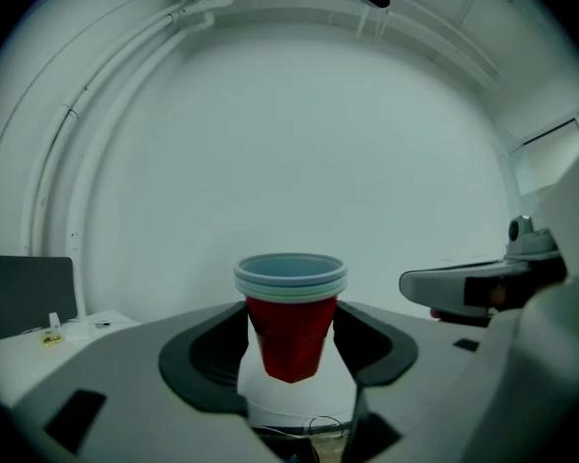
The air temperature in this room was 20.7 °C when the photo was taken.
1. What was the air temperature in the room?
20.7 °C
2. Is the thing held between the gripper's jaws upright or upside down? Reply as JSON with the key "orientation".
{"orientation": "upright"}
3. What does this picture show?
A gripper with black fingers holds a small stack of cups, the outer one red, in a room with a plain white wall and white pipes.
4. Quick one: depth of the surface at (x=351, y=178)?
44.6 centimetres
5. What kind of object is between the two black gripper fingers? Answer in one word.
Cups
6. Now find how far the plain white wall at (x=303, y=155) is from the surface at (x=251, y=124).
23.1 centimetres
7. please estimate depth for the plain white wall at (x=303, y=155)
45.3 centimetres
